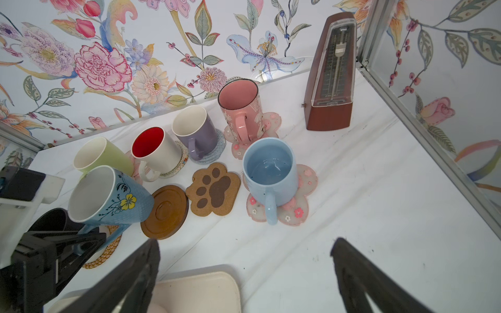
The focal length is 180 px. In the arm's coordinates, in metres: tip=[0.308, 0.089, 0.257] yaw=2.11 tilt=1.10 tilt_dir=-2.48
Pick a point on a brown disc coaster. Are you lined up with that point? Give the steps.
Brown disc coaster: pixel (166, 218)
Going straight down, the gripper lands at: (278, 270)
Gap right in the image ≈ -0.228 m
Gap up in the image ≈ 0.092 m
Image right, in the arm's axes = (cos(yaw), sin(yaw)) = (cos(2.11), sin(2.11)) = (-0.513, 0.858)
Image up, in the arm's axes = (-sin(yaw), cos(yaw)) = (-0.858, -0.513)
Move = gap right × image right + gap up × image up = -0.228 × (-0.513, 0.858) + 0.092 × (-0.858, -0.513) = (0.038, -0.243) m
Goal = tip + move = (0.308, 0.089) + (0.038, -0.243) = (0.346, -0.154) m
Distance to move = √(0.038² + (-0.243)²) = 0.246 m
Lined up (within 0.02 m)? 0.246 ≥ 0.02, so no
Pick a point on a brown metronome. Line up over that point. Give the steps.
Brown metronome: pixel (327, 104)
Going straight down, the gripper lands at: (278, 270)
Gap right in the image ≈ 0.139 m
Gap up in the image ≈ 0.263 m
Image right, in the arm's axes = (cos(yaw), sin(yaw)) = (cos(2.11), sin(2.11)) = (-0.513, 0.858)
Image up, in the arm's axes = (-sin(yaw), cos(yaw)) = (-0.858, -0.513)
Move = gap right × image right + gap up × image up = 0.139 × (-0.513, 0.858) + 0.263 × (-0.858, -0.513) = (-0.297, -0.016) m
Goal = tip + move = (0.308, 0.089) + (-0.297, -0.016) = (0.011, 0.073) m
Distance to move = √((-0.297)² + (-0.016)²) = 0.297 m
Lined up before moving (within 0.02 m)? 0.297 ≥ 0.02, so no
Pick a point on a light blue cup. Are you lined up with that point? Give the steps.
Light blue cup: pixel (274, 152)
Going straight down, the gripper lands at: (278, 270)
Gap right in the image ≈ 0.018 m, ignoring height (the point only appears left of the landing spot because of the viewpoint)
Gap up in the image ≈ 0.185 m
Image right, in the arm's axes = (cos(yaw), sin(yaw)) = (cos(2.11), sin(2.11)) = (-0.513, 0.858)
Image up, in the arm's axes = (-sin(yaw), cos(yaw)) = (-0.858, -0.513)
Move = gap right × image right + gap up × image up = 0.018 × (-0.513, 0.858) + 0.185 × (-0.858, -0.513) = (-0.168, -0.079) m
Goal = tip + move = (0.308, 0.089) + (-0.168, -0.079) = (0.140, 0.010) m
Distance to move = √((-0.168)² + (-0.079)²) = 0.186 m
Lined up (within 0.02 m)? 0.186 ≥ 0.02, so no
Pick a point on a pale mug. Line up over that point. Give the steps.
Pale mug: pixel (162, 161)
Going straight down, the gripper lands at: (278, 270)
Gap right in the image ≈ -0.236 m
Gap up in the image ≈ 0.202 m
Image right, in the arm's axes = (cos(yaw), sin(yaw)) = (cos(2.11), sin(2.11)) = (-0.513, 0.858)
Image up, in the arm's axes = (-sin(yaw), cos(yaw)) = (-0.858, -0.513)
Move = gap right × image right + gap up × image up = -0.236 × (-0.513, 0.858) + 0.202 × (-0.858, -0.513) = (-0.052, -0.306) m
Goal = tip + move = (0.308, 0.089) + (-0.052, -0.306) = (0.256, -0.217) m
Distance to move = √((-0.052)² + (-0.306)²) = 0.310 m
Lined up before moving (within 0.02 m)? 0.310 ≥ 0.02, so no
